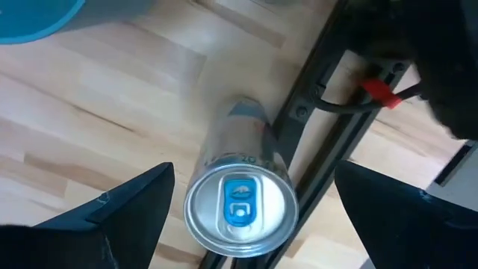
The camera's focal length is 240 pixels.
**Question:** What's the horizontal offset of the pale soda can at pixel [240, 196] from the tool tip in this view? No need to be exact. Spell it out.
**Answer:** left by one centimetre

